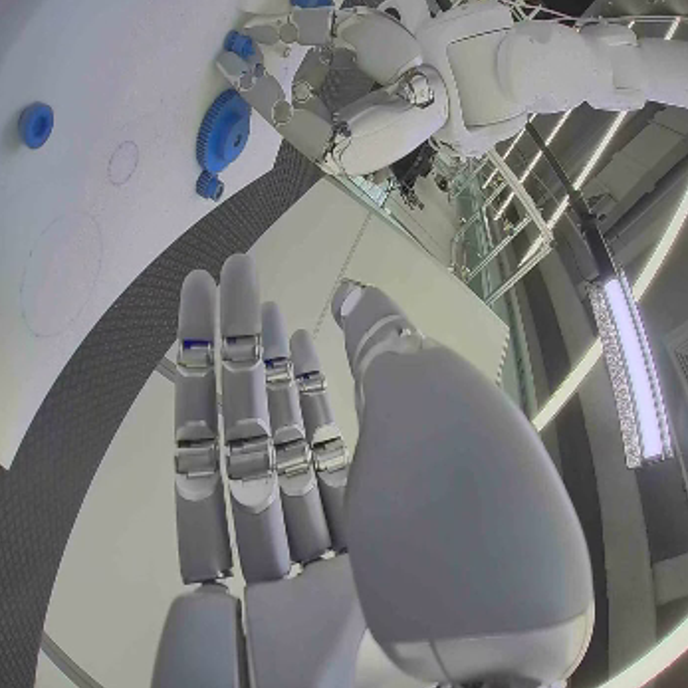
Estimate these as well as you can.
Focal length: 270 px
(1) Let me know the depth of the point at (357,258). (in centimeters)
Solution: 116.0 centimeters
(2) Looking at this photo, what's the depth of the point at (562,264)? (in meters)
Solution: 2.137 meters
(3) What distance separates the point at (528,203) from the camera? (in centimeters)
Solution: 100.8 centimeters
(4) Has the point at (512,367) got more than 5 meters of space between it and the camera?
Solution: No
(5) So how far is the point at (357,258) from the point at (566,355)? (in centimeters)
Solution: 201.3 centimeters
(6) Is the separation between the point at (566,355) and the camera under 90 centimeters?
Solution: No
